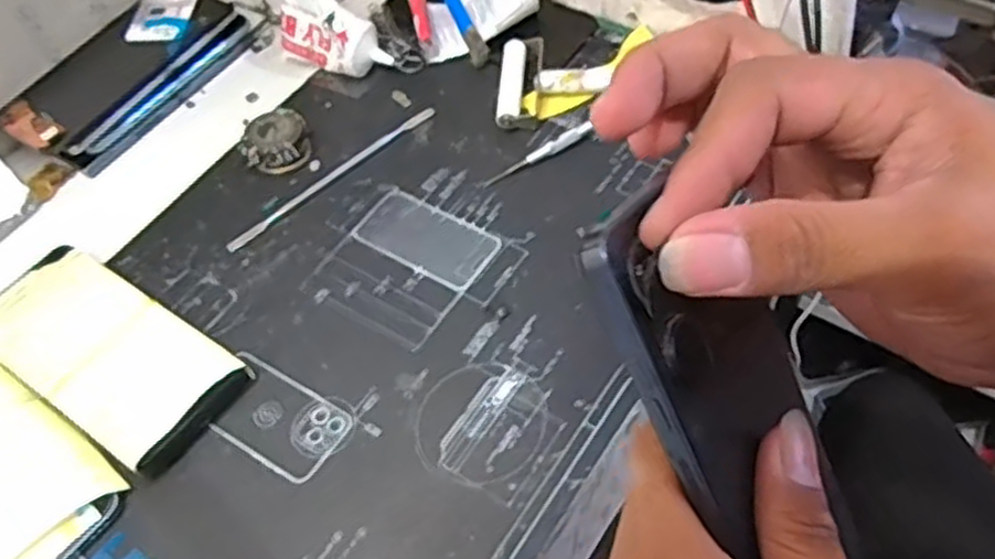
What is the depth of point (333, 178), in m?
0.530
